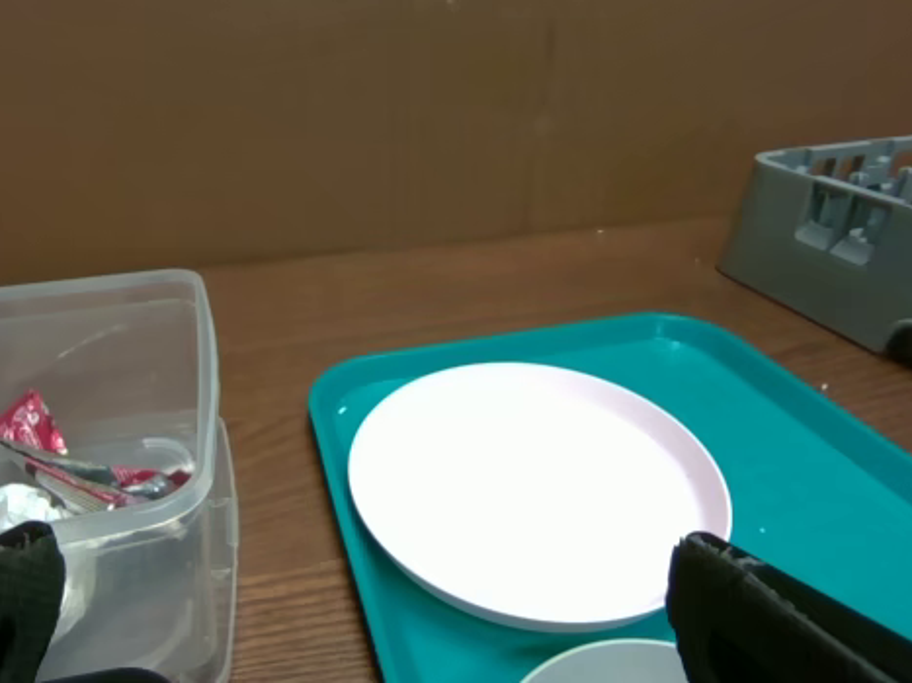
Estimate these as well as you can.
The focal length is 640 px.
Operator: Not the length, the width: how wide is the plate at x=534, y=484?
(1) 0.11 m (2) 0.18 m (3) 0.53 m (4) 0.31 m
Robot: (2) 0.18 m
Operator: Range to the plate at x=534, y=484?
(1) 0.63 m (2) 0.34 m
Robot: (2) 0.34 m
